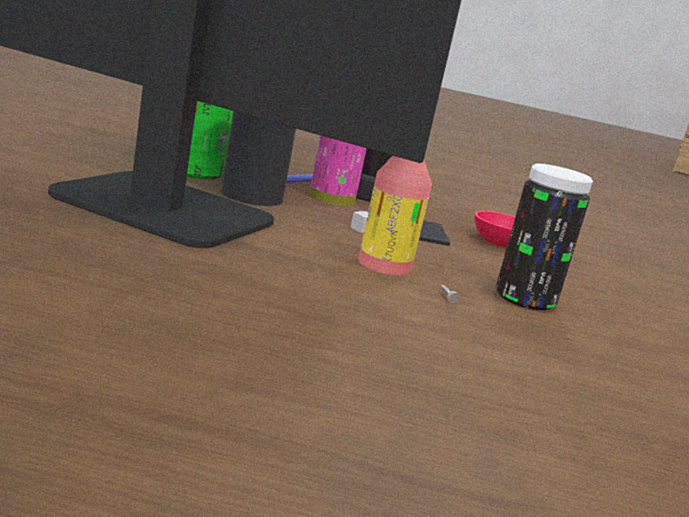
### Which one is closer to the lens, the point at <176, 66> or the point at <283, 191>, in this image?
the point at <176, 66>

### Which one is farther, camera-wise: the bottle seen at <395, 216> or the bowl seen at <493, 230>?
the bowl

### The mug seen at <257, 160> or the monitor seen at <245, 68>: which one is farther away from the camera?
the mug

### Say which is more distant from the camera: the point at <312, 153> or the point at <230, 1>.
the point at <312, 153>

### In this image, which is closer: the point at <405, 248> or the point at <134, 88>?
the point at <405, 248>

